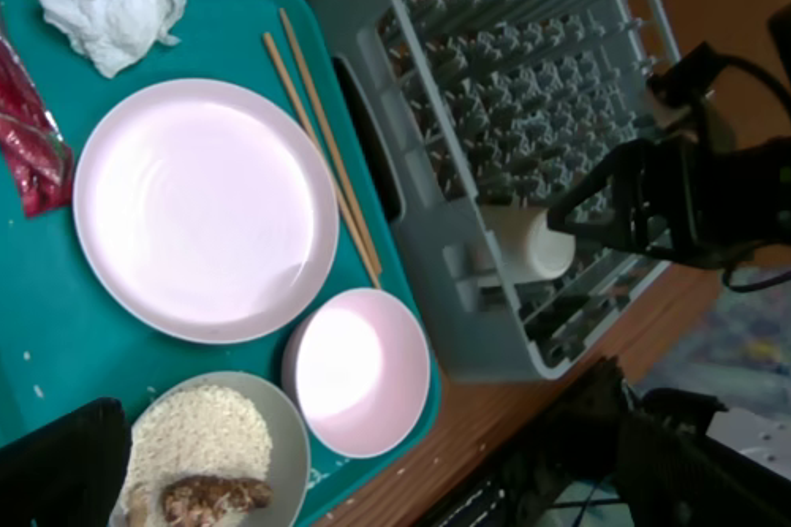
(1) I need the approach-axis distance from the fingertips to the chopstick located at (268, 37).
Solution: 38.3 centimetres
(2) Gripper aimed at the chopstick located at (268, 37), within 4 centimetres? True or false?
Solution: False
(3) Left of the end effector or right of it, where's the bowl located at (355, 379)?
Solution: Left
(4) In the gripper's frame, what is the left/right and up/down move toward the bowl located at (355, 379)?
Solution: 1.7 centimetres left / 20.7 centimetres down
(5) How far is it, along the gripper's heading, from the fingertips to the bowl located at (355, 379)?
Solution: 25.2 centimetres
